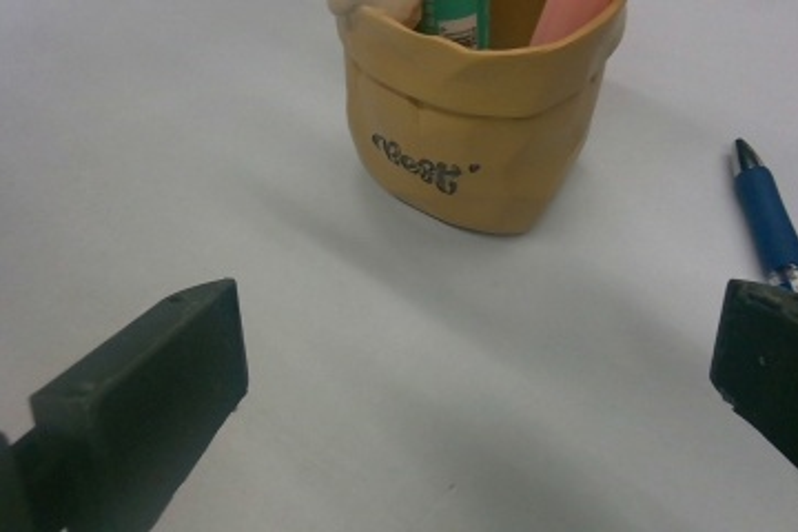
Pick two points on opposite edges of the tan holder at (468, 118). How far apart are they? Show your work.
Actual size ≈ 7.4 cm
Opposite edges: (349, 117), (590, 117)
Size in pixels = 590 - 349 = 241 px
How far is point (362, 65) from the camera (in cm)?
12.8
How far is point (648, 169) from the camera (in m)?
0.18
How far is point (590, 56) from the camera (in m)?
0.11
